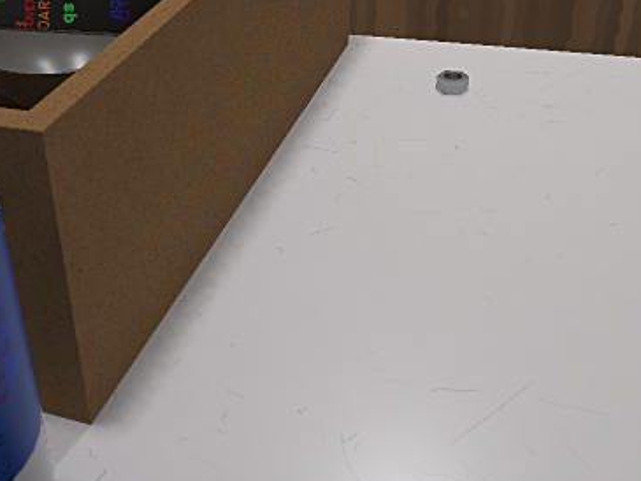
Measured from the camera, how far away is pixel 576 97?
0.56 metres

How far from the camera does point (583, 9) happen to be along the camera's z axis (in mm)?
861

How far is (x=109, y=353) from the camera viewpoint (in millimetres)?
333

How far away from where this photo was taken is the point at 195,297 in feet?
1.29

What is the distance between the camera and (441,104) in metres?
0.55

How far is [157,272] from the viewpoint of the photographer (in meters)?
0.37
